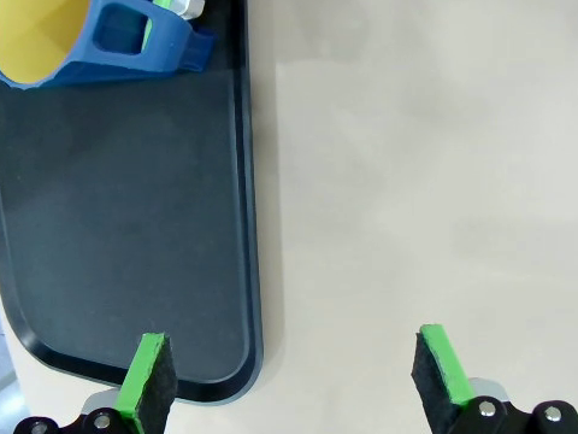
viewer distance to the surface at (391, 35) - 239 mm
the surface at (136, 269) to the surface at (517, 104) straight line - 286 mm
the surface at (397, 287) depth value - 273 mm
